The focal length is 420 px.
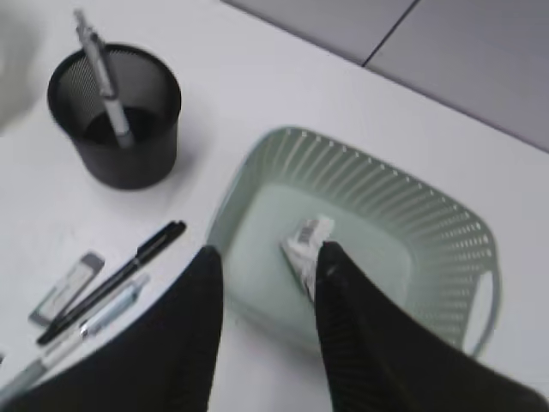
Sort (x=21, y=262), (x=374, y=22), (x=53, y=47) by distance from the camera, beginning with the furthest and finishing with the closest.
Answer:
1. (x=374, y=22)
2. (x=53, y=47)
3. (x=21, y=262)

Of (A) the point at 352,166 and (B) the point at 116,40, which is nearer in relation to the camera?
(A) the point at 352,166

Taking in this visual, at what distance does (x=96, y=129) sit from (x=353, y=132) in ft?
0.781

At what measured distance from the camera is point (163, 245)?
345 mm

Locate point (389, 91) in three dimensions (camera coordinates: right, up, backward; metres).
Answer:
(0.121, 0.104, -0.449)

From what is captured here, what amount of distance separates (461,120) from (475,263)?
7.74 inches

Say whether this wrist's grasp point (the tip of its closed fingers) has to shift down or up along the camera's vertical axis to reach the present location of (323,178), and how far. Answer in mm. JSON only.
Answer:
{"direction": "up", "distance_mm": 35}

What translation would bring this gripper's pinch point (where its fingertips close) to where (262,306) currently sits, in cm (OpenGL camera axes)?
(-1.0, -7.2, -23.0)

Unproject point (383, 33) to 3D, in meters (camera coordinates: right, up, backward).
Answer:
(0.108, 0.156, -0.423)

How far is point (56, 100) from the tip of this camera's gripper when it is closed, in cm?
23.9

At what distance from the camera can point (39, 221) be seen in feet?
1.080

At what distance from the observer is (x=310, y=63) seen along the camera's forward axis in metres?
0.433

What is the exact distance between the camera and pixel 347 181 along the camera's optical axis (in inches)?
13.67

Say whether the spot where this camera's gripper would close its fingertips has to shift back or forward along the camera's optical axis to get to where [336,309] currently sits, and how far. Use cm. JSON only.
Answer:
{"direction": "back", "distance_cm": 2.5}

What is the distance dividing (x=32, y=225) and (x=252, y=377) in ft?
0.687

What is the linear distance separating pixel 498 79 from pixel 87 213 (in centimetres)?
40.2

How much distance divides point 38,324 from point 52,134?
14.9 centimetres

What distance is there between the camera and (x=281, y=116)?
1.339 ft

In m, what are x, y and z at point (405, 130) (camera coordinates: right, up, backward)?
(0.134, 0.062, -0.440)

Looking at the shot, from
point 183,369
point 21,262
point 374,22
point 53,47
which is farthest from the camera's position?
point 374,22

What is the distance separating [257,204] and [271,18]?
0.678 ft

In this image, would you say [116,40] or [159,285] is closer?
[159,285]

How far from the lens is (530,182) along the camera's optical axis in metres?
0.461

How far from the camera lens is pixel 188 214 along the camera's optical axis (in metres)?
0.359

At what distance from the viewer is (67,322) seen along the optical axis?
314 millimetres

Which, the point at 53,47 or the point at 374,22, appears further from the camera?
the point at 374,22

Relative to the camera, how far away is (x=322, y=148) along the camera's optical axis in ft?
1.112
